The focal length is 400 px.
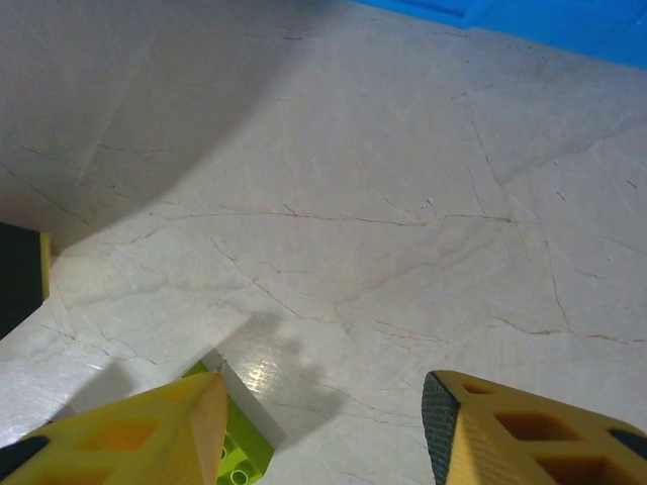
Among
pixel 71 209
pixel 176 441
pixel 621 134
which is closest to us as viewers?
pixel 176 441

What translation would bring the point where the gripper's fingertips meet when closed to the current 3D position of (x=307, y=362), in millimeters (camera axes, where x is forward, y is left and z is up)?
(107, 7, -25)

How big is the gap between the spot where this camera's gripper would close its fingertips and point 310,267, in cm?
10.3

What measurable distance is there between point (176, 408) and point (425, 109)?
153mm

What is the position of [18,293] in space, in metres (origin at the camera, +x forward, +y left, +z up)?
(0.176, 0.134, -0.022)

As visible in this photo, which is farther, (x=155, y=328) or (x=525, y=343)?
(x=155, y=328)

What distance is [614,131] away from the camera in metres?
0.162

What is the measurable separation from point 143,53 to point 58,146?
2.69 inches

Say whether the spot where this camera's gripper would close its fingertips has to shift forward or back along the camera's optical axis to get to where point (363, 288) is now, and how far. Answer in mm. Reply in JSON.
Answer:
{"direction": "forward", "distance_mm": 97}

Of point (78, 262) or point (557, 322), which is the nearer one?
point (557, 322)

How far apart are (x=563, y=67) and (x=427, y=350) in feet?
0.444

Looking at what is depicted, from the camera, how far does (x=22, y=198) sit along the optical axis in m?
0.216

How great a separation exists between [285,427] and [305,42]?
0.624 ft

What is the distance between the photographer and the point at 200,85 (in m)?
0.190

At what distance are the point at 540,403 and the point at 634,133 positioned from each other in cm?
14.6

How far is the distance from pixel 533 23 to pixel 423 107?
53 mm

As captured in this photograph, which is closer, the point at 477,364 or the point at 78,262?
the point at 477,364

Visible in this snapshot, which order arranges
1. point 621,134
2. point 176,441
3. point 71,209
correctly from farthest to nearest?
1. point 71,209
2. point 621,134
3. point 176,441

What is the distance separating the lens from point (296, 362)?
201mm

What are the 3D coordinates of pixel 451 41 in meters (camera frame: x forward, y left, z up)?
(0.168, -0.056, 0.086)

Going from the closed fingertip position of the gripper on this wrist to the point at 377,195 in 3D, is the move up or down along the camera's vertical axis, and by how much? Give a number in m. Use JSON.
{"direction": "up", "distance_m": 0.057}

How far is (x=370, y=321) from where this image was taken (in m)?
0.192

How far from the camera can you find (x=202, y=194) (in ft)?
0.648

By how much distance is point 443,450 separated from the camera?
80mm

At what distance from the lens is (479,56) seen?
167 mm

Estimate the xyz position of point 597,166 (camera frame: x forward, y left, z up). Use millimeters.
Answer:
(165, -117, 33)

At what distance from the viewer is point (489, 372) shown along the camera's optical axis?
7.28 inches
